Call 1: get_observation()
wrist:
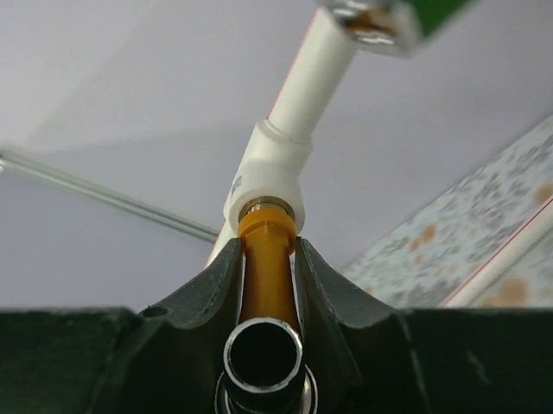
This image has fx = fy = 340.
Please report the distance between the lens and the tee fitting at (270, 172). 16.3 centimeters.
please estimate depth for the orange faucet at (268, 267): 11.9 centimeters.
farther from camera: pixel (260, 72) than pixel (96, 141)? No.
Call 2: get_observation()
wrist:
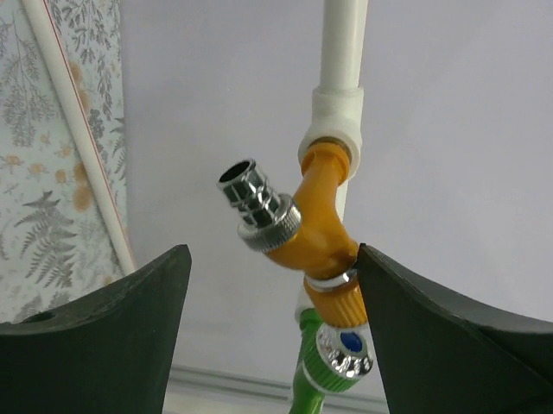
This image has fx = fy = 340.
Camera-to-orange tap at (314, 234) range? 13.3 centimeters.
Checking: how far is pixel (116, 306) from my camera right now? 7.9 centimeters.
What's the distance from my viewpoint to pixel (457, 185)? 55.9 centimeters.
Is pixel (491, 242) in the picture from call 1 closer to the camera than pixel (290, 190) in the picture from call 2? Yes.
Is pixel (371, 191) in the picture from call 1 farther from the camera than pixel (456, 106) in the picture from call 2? Yes.
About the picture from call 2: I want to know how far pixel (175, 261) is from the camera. 12.5 centimeters.
